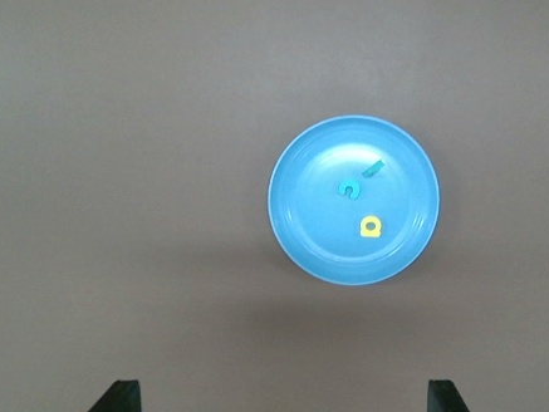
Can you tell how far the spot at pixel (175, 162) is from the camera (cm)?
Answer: 60.2 centimetres
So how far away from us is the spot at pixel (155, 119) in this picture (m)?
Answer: 0.600 metres
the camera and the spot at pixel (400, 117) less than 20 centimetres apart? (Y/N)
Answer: N
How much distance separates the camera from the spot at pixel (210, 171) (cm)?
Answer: 59.9 centimetres
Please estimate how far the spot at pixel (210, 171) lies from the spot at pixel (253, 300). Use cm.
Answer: 16.8 centimetres
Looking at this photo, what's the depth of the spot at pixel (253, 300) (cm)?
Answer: 61.0 centimetres
